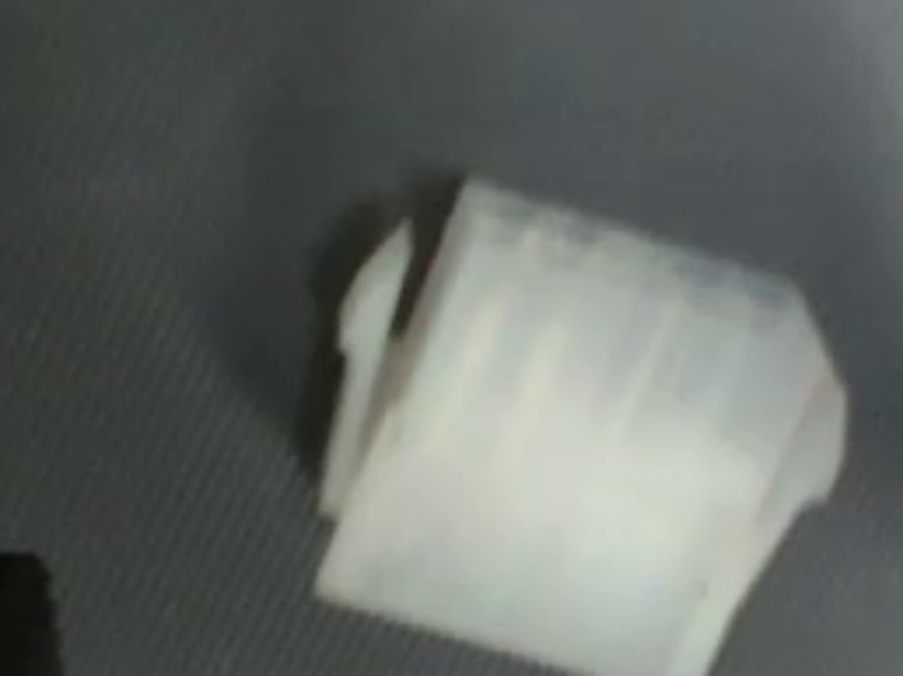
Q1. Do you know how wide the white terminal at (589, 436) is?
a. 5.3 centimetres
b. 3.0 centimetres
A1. b. 3.0 centimetres

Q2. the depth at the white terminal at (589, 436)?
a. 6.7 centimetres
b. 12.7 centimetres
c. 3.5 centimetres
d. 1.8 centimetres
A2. b. 12.7 centimetres

